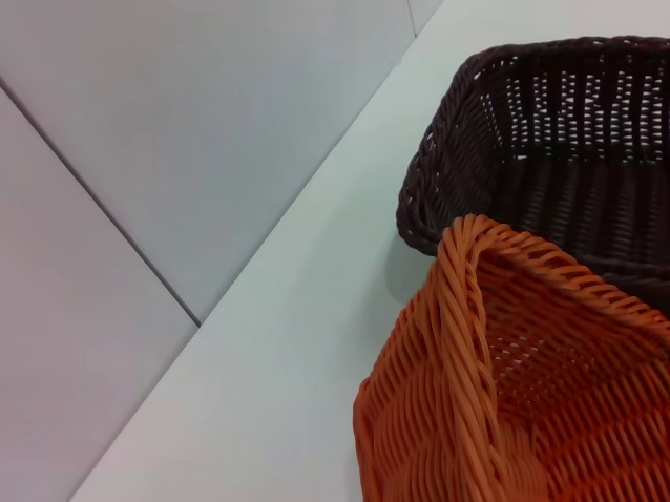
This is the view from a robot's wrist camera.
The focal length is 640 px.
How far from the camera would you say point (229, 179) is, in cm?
52.4
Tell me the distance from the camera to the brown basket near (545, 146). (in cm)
54.8
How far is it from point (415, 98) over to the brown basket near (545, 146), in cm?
16.7
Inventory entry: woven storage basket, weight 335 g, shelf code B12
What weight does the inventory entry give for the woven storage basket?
The entry gives a weight of 335 g.
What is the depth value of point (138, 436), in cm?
48.4
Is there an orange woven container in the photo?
Yes, there is.
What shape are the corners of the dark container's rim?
The corners of its rim are rounded.
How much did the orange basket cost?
Can't tell from the photo.
